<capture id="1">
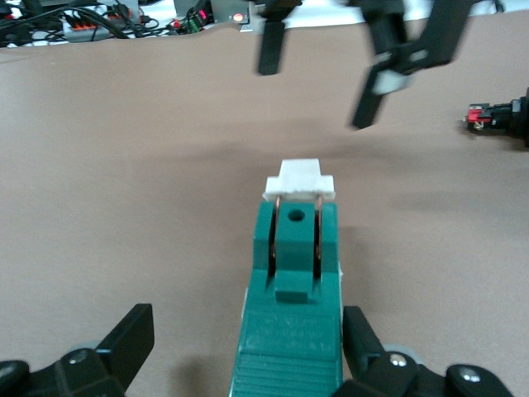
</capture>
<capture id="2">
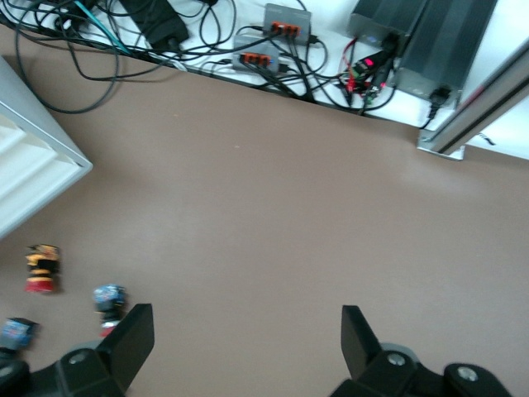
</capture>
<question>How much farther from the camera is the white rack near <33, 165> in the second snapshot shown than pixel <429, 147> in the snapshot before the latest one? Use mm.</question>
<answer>231 millimeters.</answer>
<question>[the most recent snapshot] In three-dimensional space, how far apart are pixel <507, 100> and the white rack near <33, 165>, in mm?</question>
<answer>682 millimeters.</answer>
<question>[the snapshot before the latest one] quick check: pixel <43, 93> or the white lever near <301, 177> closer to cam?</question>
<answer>The white lever near <301, 177>.</answer>
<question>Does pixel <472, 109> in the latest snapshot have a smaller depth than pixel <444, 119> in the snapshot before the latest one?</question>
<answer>No.</answer>
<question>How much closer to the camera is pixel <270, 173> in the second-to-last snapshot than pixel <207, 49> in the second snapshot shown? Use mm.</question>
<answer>391 millimeters.</answer>
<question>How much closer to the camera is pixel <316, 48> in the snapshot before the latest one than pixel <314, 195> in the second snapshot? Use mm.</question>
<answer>77 millimeters.</answer>
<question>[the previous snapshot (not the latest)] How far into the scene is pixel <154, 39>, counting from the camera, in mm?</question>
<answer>602 millimeters.</answer>
